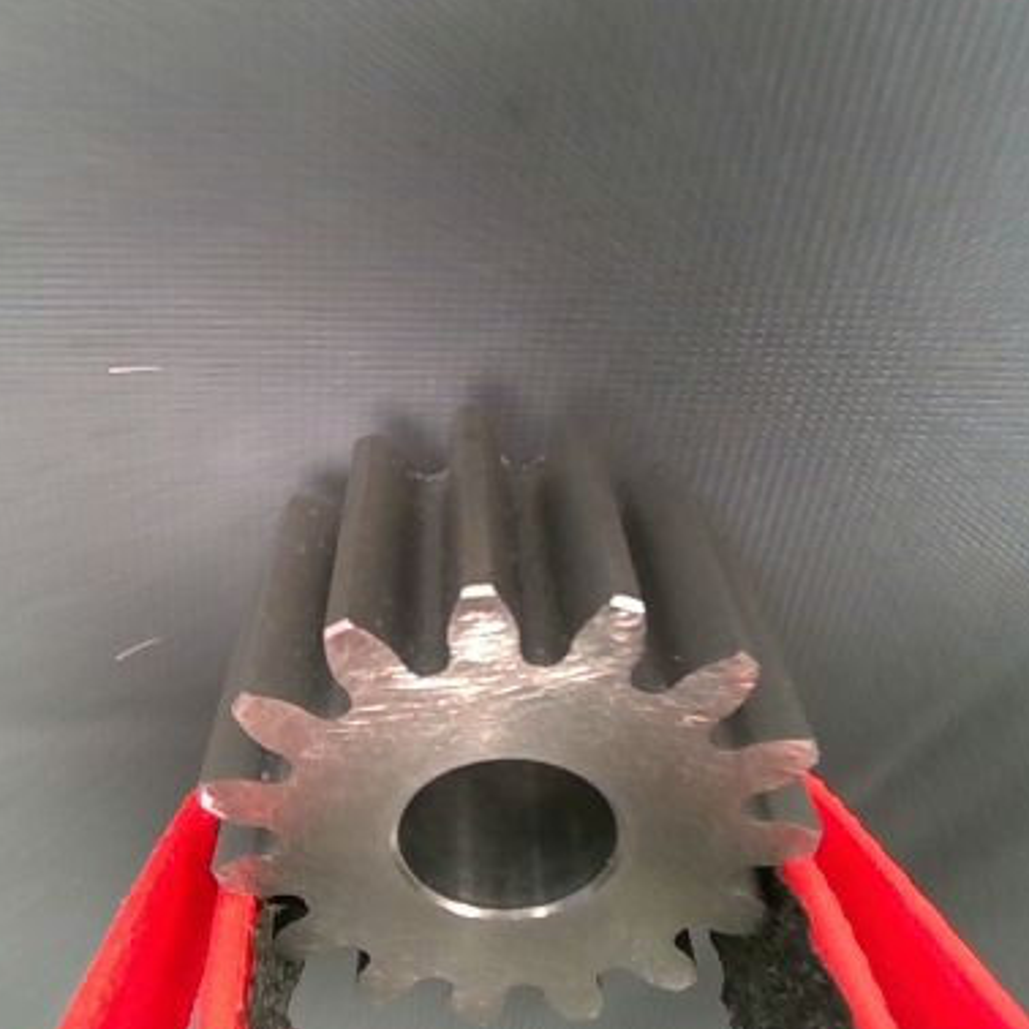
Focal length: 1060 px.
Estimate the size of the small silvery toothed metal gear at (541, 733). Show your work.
Real span ~ 4.4 cm
Edge pixels: (238, 652), (806, 804)
Span in the image = sqrt((806 - 238)**2 + (804 - 652)**2) = 588 px
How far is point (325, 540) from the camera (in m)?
0.09
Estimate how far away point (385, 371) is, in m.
0.09
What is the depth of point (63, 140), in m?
0.08
